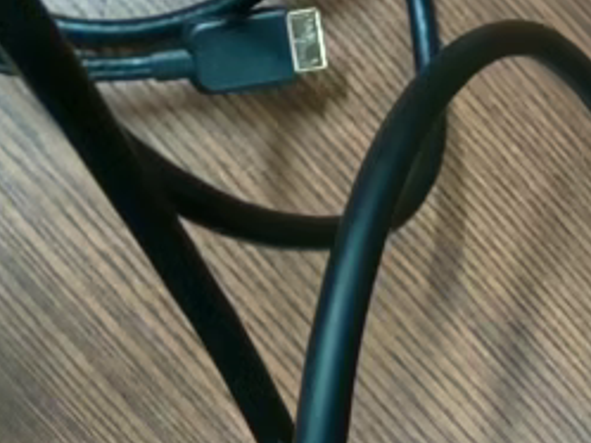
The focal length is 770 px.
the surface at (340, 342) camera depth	79 mm
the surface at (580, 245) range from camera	167 mm
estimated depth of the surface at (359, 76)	168 mm
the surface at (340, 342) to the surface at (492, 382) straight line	102 mm
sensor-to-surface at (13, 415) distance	177 mm
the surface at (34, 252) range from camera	174 mm
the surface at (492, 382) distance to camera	170 mm
